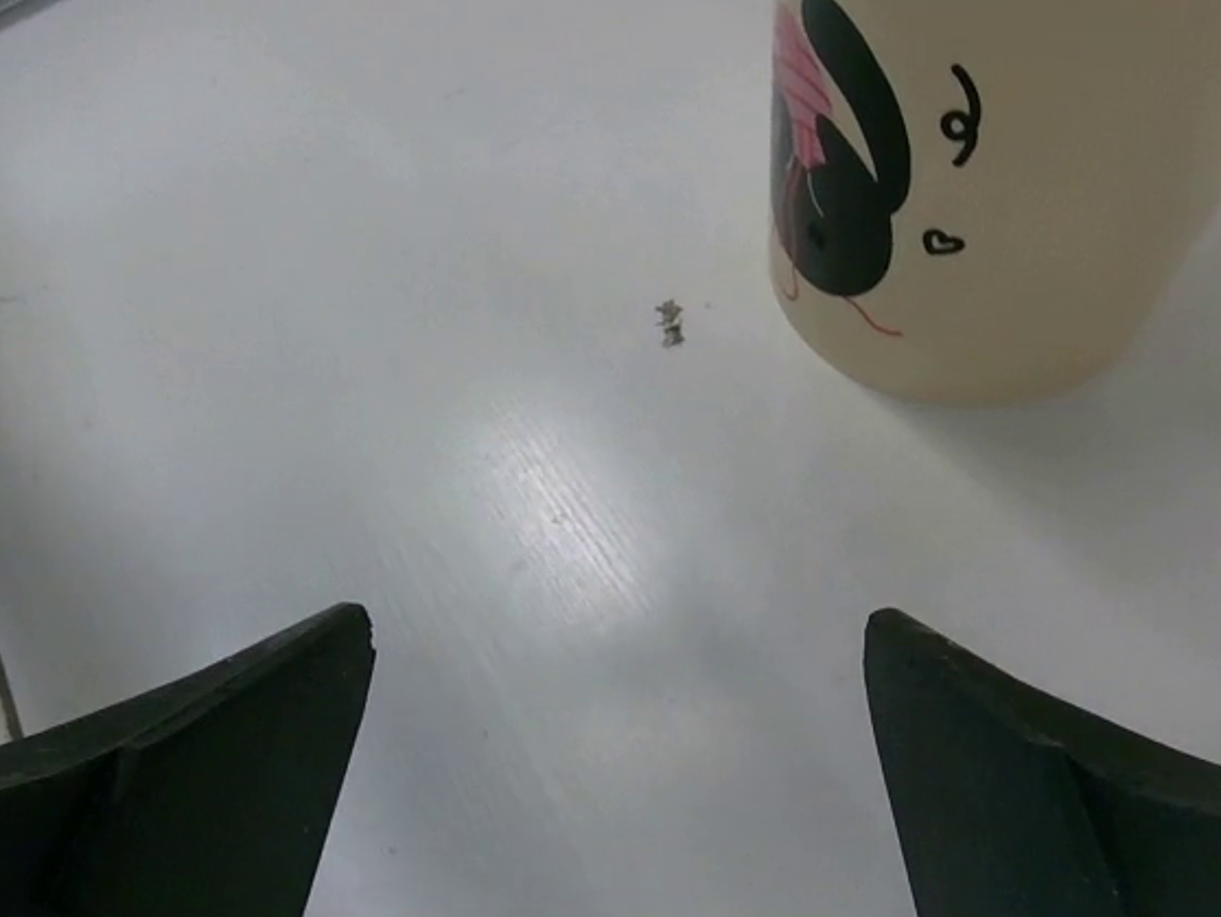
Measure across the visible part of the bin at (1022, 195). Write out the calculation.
Real span ≈ 17.7 cm
Opposite edges: (771, 201), (1219, 201)
Span in pixels = 1219 − 771 = 448 px
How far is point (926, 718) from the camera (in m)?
0.117
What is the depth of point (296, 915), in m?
0.120
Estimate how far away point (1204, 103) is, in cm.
27.4
